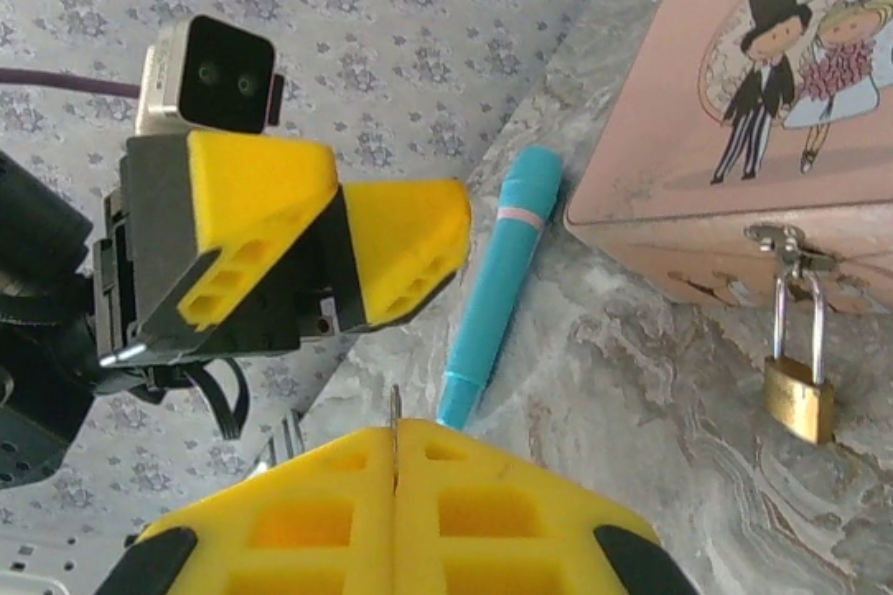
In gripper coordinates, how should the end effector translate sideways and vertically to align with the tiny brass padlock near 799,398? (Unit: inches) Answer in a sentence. Move the gripper 6.6 in to the right and 4.2 in down.
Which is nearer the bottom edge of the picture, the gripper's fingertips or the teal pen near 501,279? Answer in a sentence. The gripper's fingertips are nearer the bottom of the picture than the teal pen near 501,279.
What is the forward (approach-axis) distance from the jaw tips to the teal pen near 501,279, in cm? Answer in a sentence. Depth-wise, along the approach, the teal pen near 501,279 lies in front of the fingers by 35.7 cm.
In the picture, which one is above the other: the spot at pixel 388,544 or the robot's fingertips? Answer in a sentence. In the picture, the robot's fingertips are above the spot at pixel 388,544.
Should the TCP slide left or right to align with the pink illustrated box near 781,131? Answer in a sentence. From the hand's current position, the pink illustrated box near 781,131 is to the right.
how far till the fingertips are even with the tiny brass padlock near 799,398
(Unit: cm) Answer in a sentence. In the pointing direction, the distance still to close between the jaws and the tiny brass padlock near 799,398 is 13.2 cm.
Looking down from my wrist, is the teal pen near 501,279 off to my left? no
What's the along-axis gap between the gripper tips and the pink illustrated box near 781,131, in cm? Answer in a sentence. Moving straight along its axis, the tool tip reaches the level of the pink illustrated box near 781,131 after 17.9 cm.
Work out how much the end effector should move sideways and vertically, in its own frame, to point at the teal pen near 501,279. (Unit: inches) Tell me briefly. It's 3.5 in to the right and 7.3 in down.
